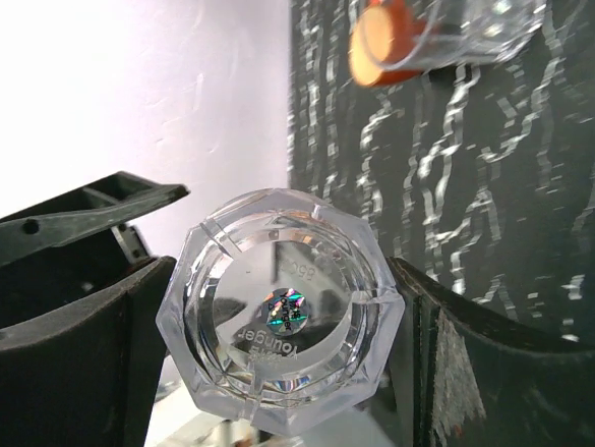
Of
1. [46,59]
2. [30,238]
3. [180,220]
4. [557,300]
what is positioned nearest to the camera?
[30,238]

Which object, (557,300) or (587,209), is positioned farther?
(557,300)

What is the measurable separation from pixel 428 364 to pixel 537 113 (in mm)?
228

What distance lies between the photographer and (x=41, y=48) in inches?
22.11

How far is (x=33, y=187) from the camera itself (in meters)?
0.604

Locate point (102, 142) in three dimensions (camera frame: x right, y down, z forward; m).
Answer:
(-0.304, -0.127, 0.623)

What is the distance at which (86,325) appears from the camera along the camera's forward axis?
0.268ft

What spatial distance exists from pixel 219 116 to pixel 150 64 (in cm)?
13.0

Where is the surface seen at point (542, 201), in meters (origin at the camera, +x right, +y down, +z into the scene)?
(0.161, -0.015, 0.257)

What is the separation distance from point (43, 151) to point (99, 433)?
632mm

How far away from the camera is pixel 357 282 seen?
0.115 metres

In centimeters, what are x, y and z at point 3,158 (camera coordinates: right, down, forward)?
(-42.6, -9.4, 57.9)

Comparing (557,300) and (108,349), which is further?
(557,300)

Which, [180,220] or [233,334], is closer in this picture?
[233,334]

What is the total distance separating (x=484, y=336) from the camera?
0.074 m

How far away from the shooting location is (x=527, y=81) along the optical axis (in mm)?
260

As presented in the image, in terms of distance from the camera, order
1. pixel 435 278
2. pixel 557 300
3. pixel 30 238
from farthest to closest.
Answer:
1. pixel 435 278
2. pixel 557 300
3. pixel 30 238

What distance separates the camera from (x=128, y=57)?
602mm

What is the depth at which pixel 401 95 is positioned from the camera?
0.386 m

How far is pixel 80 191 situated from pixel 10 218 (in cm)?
4.0

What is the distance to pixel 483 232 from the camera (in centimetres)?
30.6

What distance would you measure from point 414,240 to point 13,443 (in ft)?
1.189

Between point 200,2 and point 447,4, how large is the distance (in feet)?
1.423
